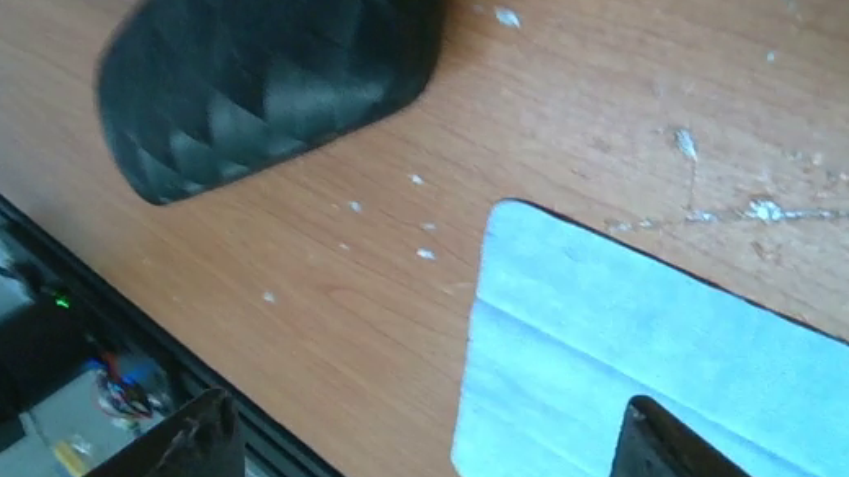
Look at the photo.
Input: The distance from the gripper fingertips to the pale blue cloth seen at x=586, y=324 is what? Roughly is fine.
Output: ~9 cm
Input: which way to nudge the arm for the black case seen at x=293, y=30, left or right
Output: left
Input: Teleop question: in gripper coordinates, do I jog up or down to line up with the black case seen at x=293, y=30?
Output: up
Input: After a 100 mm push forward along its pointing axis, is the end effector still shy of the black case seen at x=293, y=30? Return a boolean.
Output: false
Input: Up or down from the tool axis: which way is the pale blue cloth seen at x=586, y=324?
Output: down
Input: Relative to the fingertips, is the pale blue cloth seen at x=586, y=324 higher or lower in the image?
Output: higher
